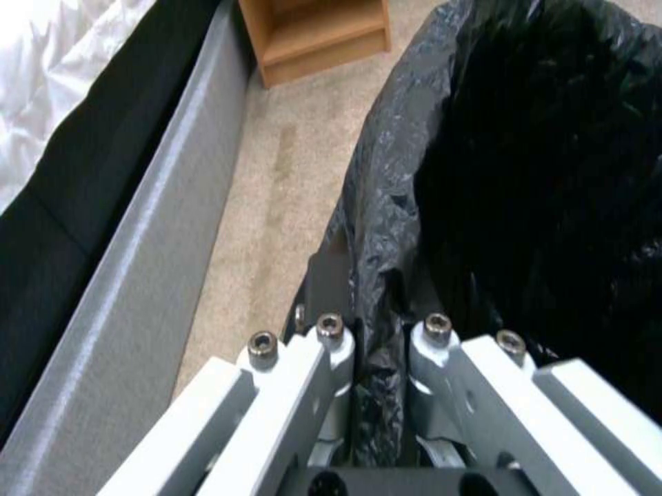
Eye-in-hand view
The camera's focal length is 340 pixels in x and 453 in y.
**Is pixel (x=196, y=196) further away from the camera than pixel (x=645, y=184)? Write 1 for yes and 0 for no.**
1

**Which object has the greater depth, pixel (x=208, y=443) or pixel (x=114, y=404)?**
pixel (x=114, y=404)

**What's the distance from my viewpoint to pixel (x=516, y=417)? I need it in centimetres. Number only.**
6.4

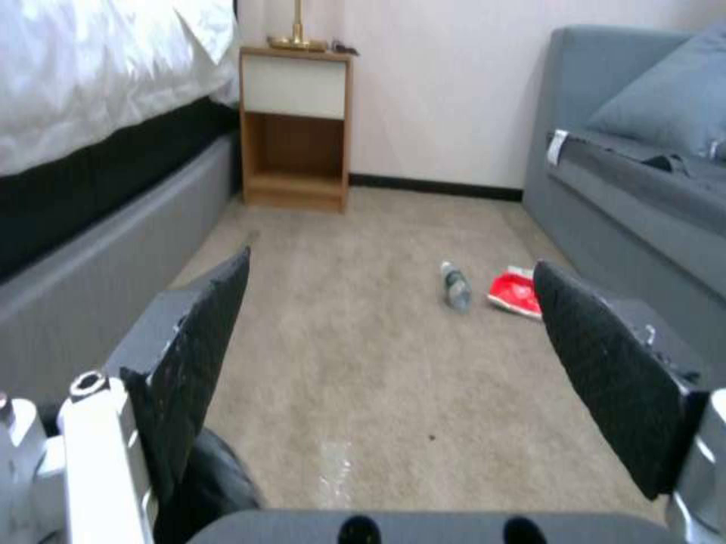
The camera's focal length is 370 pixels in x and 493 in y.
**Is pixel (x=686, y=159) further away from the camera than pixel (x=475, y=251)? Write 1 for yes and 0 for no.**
0

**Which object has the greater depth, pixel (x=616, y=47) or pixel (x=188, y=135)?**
pixel (x=616, y=47)

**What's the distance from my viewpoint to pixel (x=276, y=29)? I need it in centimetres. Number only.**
152.4

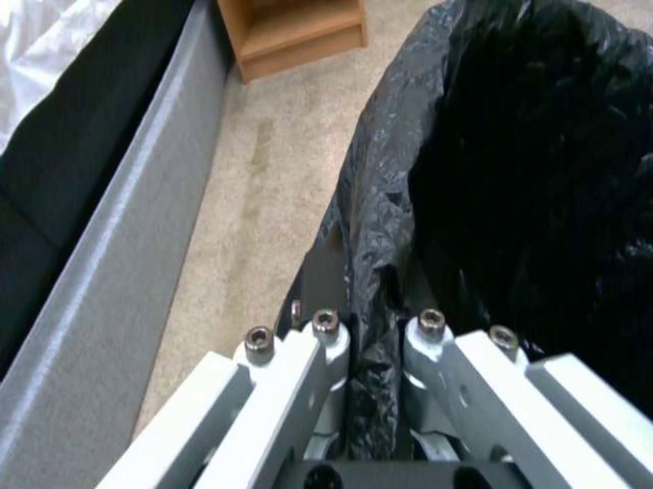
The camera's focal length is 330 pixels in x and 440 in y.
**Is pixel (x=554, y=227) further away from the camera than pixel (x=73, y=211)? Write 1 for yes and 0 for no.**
0

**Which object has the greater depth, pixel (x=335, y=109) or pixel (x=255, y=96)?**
pixel (x=255, y=96)

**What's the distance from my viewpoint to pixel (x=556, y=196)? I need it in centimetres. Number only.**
19.7

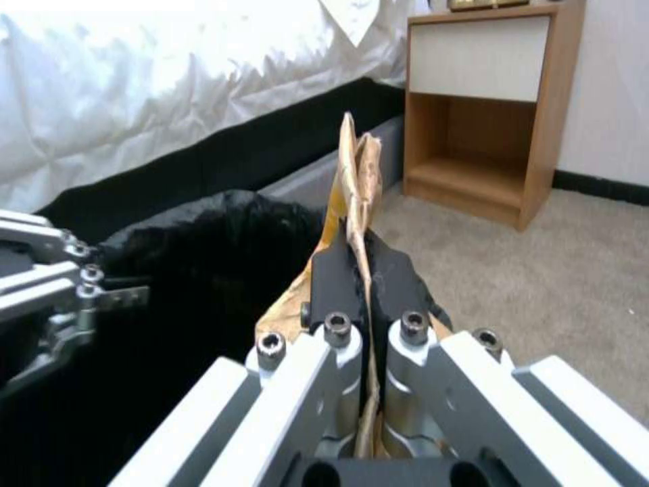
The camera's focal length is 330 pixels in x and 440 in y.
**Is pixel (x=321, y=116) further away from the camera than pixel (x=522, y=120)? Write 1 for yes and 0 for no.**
0

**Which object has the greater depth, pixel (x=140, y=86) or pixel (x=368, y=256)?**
pixel (x=140, y=86)

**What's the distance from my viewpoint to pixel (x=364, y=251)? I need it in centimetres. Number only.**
11.3

